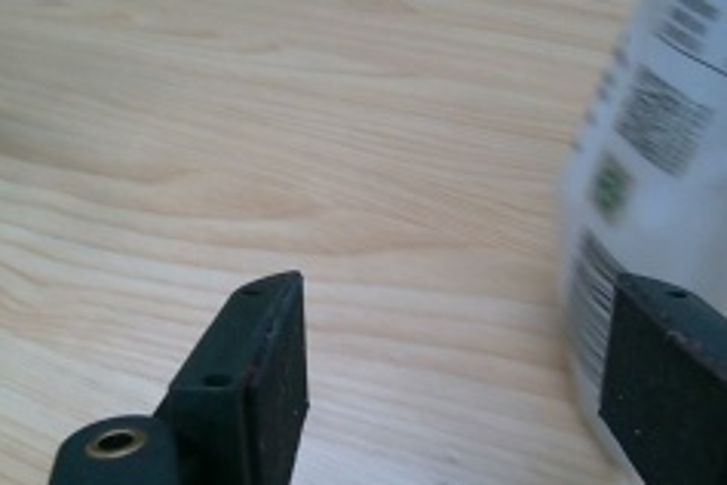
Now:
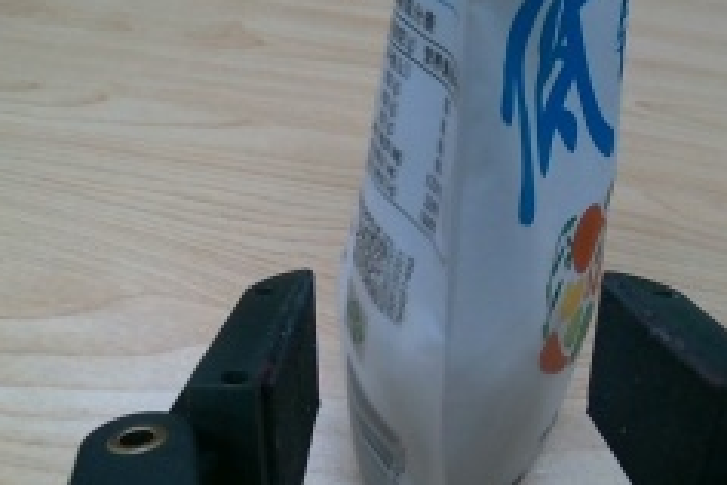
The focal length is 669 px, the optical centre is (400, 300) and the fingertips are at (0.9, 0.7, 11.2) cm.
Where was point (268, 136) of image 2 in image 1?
[430, 86]
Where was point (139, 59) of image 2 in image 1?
[303, 18]
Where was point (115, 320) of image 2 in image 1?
[312, 226]
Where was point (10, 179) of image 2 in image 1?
[201, 108]
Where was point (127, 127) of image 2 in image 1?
[300, 72]
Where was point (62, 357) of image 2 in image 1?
[270, 252]
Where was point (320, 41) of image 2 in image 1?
[467, 12]
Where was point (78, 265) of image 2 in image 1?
[273, 180]
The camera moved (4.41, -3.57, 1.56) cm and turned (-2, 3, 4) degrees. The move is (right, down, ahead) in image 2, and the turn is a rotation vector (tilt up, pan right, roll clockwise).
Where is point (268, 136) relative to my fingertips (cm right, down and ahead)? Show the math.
In image 1: (430, 86)
Lens distortion: small
Corrected for the turn = (430, 86) rotated by (2, -3, -4) degrees = (379, 60)
Parallax in x = 379 - 268 = 111 px
Pixels from centre = 379 - 400 = -21 px
Depth = (focal length * move right - pixels from centre * move ahead) / parallax = (669 * 4.41 - (-21) * 1.56) / 111 = (2950.29 - (-32.76)) / 111 = 2983.05 / 111 = 26.9 cm
Right of the camera = (x - centre x) * depth / focal length = (268 - 400) * 26.9 / 669 = -5.3 cm
Down from the camera = (y - centre y) * depth / focal length = (136 - 300) * 26.9 / 669 = -6.6 cm
Offset = (right, down, depth) - fingertips = (-5.3, -6.6, 26.9) - (0.9, 0.7, 11.2) = (-6.2, -7.3, 15.7) cm
If I closed now, would that point be between the fingertips? no
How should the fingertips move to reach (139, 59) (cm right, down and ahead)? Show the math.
In image 1: (303, 18)
Lens distortion: small
Corrected for the turn = (303, 18) rotated by (2, -3, -4) degrees = (244, -4)
Parallax in x = 244 - 139 = 105 px
Pixels from centre = 244 - 400 = -156 px
Depth = (focal length * move right - pixels from centre * move ahead) / parallax = (669 * 4.41 - (-156) * 1.56) / 105 = (2950.29 - (-243.36)) / 105 = 3193.65 / 105 = 30.4 cm
Right of the camera = (x - centre x) * depth / focal length = (139 - 400) * 30.4 / 669 = -11.9 cm
Down from the camera = (y - centre y) * depth / focal length = (59 - 300) * 30.4 / 669 = -11.0 cm
Offset = (right, down, depth) - fingertips = (-11.9, -11.0, 30.4) - (0.9, 0.7, 11.2) = (-12.8, -11.7, 19.2) cm
If I closed now, would that point be between the fingertips? no
